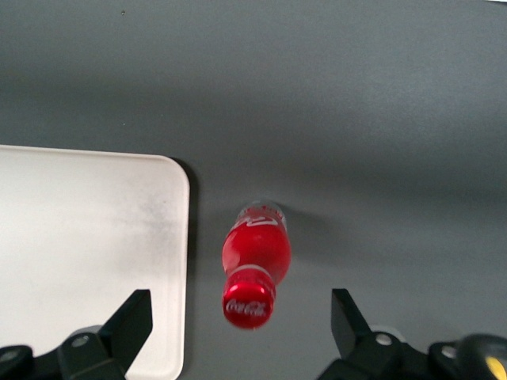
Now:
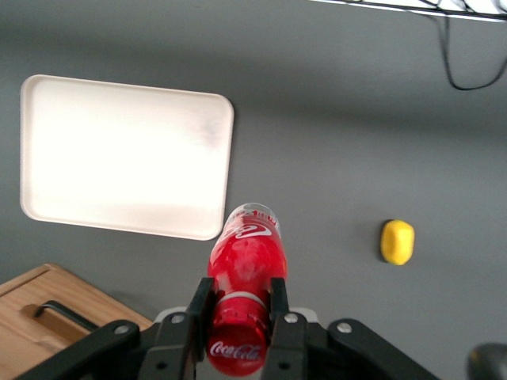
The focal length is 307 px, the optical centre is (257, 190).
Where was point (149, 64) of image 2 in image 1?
[50, 111]
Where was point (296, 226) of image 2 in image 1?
[304, 357]
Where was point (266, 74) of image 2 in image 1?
[242, 119]
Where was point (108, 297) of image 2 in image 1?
out of view
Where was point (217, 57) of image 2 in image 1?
[159, 94]
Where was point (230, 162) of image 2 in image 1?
[191, 262]
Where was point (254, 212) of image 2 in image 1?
moved
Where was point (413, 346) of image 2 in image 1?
out of view
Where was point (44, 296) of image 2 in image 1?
out of view
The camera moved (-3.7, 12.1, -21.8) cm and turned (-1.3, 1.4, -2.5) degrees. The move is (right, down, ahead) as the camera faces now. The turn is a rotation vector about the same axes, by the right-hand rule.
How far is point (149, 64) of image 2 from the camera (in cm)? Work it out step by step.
Match in image 1: (50, 111)
Lens distortion: small
With the camera's turn undone = (50, 111) rotated by (1.3, -1.4, 2.5) degrees = (41, 93)
Disparity in x = 41 - 149 = -108 px
Pixels from centre = 41 - 257 = -216 px
Depth = (focal length * move right - pixels from centre * move ahead) / disparity = (307 * (-3.7) - (-216) * (-21.8)) / (-108) = (-1135.9 - 4708.8) / (-108) = -5844.7 / (-108) = 54.1 cm
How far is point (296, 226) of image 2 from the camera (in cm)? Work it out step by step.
Match in image 1: (304, 357)
Lens distortion: small
With the camera's turn undone = (304, 357) rotated by (1.3, -1.4, 2.5) degrees = (289, 349)
Disparity in y = 349 - 226 = 123 px
Pixels from centre = 349 - 190 = 159 px
Depth = (focal length * move down - pixels from centre * move ahead) / disparity = (307 * 12.1 - 159 * (-21.8)) / 123 = (3714.7 - (-3466.2)) / 123 = 7180.9 / 123 = 58.4 cm
